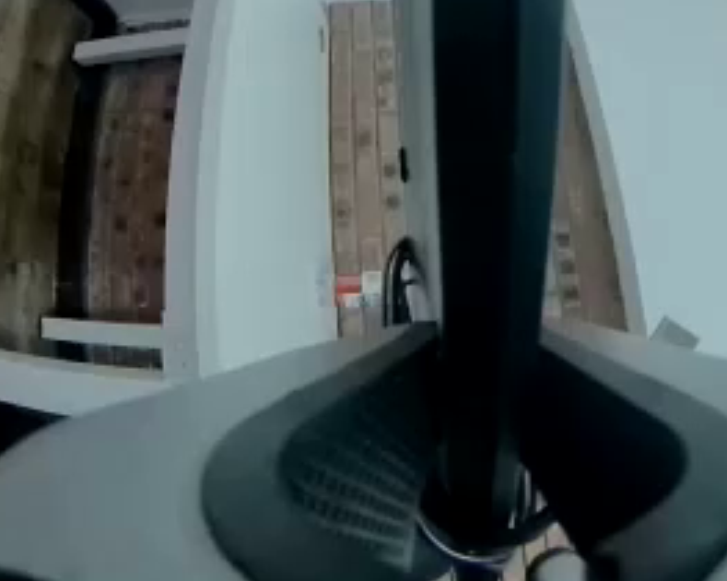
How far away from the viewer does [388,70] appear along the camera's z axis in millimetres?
1042

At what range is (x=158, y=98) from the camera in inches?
44.81

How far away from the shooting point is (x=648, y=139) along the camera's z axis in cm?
84.3

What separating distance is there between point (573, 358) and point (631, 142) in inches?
40.97

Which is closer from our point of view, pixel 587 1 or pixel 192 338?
pixel 192 338

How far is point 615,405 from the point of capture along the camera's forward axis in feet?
0.24

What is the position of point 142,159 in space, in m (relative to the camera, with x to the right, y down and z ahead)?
(-0.658, -0.336, 1.154)

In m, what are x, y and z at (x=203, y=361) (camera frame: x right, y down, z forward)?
(-0.152, 0.072, 0.421)

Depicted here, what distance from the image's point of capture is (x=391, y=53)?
103.9 cm

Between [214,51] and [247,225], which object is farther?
[247,225]

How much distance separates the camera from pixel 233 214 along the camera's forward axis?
470mm

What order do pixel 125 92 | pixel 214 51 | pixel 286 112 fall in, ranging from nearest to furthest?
pixel 214 51
pixel 286 112
pixel 125 92

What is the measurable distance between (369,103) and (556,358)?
1.09 m

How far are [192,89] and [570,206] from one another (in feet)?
3.15

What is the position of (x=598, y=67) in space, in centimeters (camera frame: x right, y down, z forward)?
(59.7, -53.7, 84.0)

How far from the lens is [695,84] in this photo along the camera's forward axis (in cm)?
81.1

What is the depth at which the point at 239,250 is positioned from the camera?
0.49 m

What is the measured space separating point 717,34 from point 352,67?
3.713 feet

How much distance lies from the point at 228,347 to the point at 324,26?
986 mm

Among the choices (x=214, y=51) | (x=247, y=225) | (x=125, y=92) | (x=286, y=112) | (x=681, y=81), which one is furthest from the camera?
(x=125, y=92)

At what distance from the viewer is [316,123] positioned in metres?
0.92

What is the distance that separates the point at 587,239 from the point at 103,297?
1.35m

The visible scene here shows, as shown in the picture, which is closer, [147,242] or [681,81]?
[681,81]
